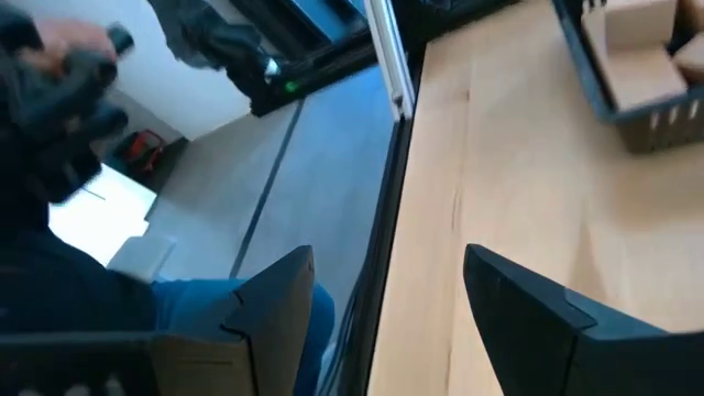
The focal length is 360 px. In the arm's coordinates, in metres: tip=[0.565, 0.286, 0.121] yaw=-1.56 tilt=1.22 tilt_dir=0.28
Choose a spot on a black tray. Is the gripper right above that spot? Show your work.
Black tray: at (661, 125)
Where the gripper would land: (514, 369)
Error right in the image ≈ 0.105 m
Error up in the image ≈ 0.080 m
Image right, in the arm's axes = (cos(yaw), sin(yaw)) = (cos(-1.56), sin(-1.56)) = (0.011, -1.000)
Image up, in the arm's axes = (-sin(yaw), cos(yaw)) = (1.000, 0.011)
Move = error right × image right + error up × image up = 0.105 × (0.011, -1.000) + 0.080 × (1.000, 0.011) = (0.081, -0.104) m
Target = tip + move = (0.565, 0.286) + (0.081, -0.104) = (0.646, 0.182) m
Distance to move = √(0.081² + (-0.104)²) = 0.132 m
Lined up (within 0.02 m)? 0.132 ≥ 0.02, so no
